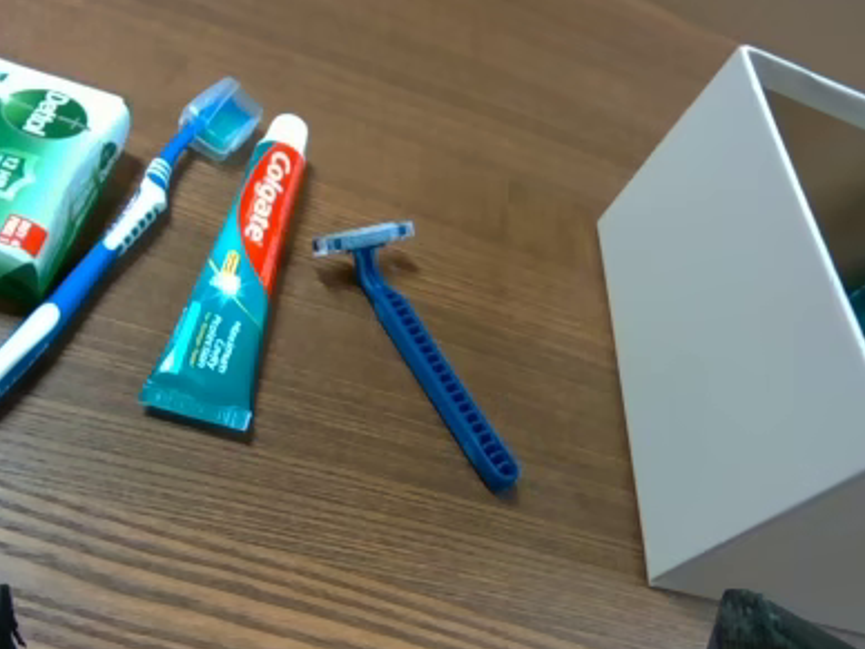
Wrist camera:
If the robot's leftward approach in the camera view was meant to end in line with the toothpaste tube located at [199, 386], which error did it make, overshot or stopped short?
stopped short

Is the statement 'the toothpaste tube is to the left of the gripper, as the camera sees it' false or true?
true

